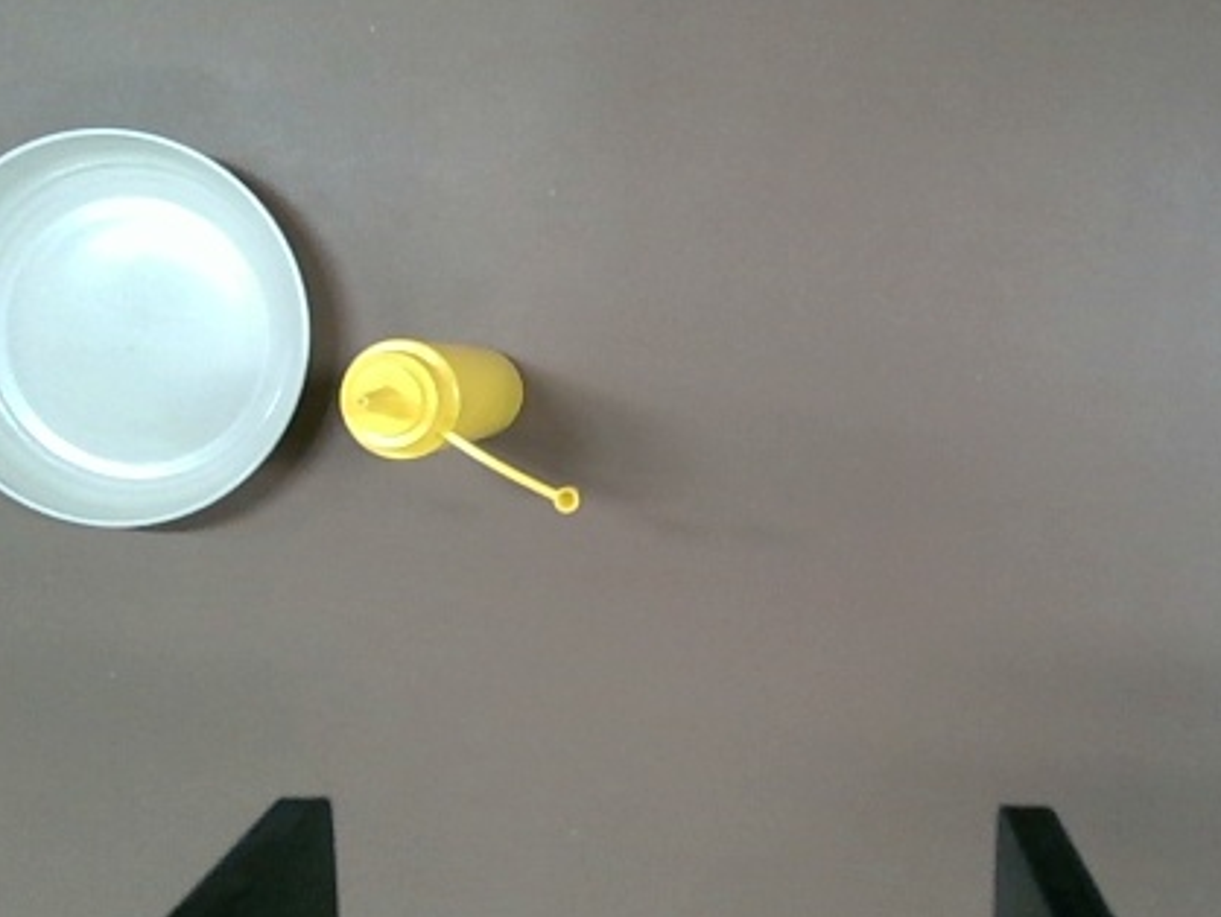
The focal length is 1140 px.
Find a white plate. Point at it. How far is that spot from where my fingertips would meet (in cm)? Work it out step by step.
Where the fingertips would meet: at (674, 830), depth: about 16.4 cm
White plate: at (109, 299), depth: about 57.8 cm
Ahead = object depth - fingertip depth = 57.8 - 16.4 = 41.4 cm
Right of the fingertips: about -31.9 cm
Down from the fingertips: about -12.1 cm
Total distance = sqrt(ahead^2 + right^2 + down^2) = sqrt(41.4^2 + (-31.9)^2 + (-12.1)^2) = 53.6 cm
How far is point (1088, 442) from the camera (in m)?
0.591
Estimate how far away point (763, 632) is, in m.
0.595
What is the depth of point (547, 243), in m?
0.583
